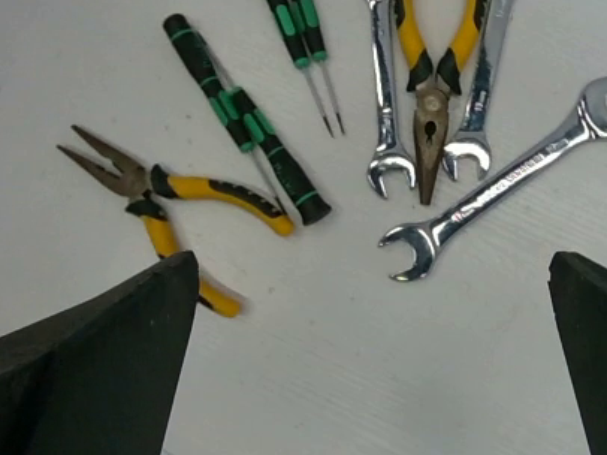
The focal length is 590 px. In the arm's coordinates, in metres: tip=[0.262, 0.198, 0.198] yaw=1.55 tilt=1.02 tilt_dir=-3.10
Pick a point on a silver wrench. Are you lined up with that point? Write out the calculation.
Silver wrench: at (392, 157)
Where the gripper would land if lowered straight down: (409, 277)
Offset right in the image ≈ -0.008 m
Offset up in the image ≈ 0.071 m
Image right, in the arm's axes = (cos(yaw), sin(yaw)) = (cos(1.55), sin(1.55)) = (0.021, 1.000)
Image up, in the arm's axes = (-sin(yaw), cos(yaw)) = (-1.000, 0.021)
Move = offset right × image right + offset up × image up = -0.008 × (0.021, 1.000) + 0.071 × (-1.000, 0.021) = (-0.071, -0.007) m
Goal = tip + move = (0.262, 0.198) + (-0.071, -0.007) = (0.191, 0.191) m
Distance to move = √((-0.071)² + (-0.007)²) = 0.071 m
Lined up (within 0.02 m)? 0.071 ≥ 0.02, so no
